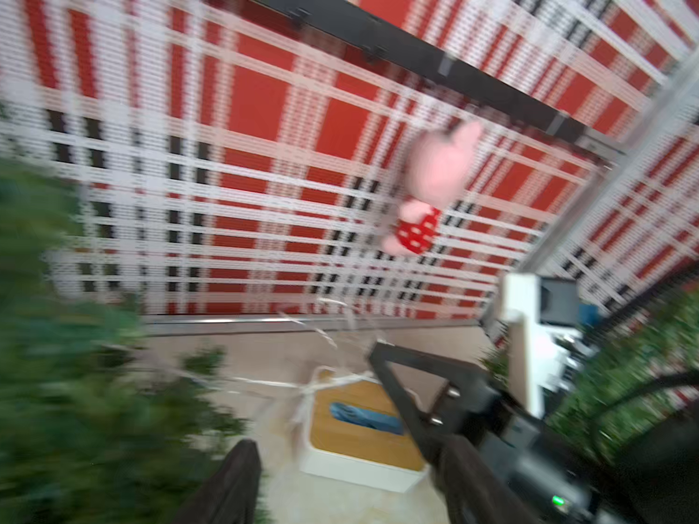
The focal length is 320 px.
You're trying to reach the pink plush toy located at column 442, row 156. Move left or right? right
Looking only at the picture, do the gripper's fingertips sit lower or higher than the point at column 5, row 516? higher
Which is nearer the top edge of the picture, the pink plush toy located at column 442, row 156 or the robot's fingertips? the pink plush toy located at column 442, row 156
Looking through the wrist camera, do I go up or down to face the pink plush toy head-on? up
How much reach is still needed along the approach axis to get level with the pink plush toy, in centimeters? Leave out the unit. 36.3
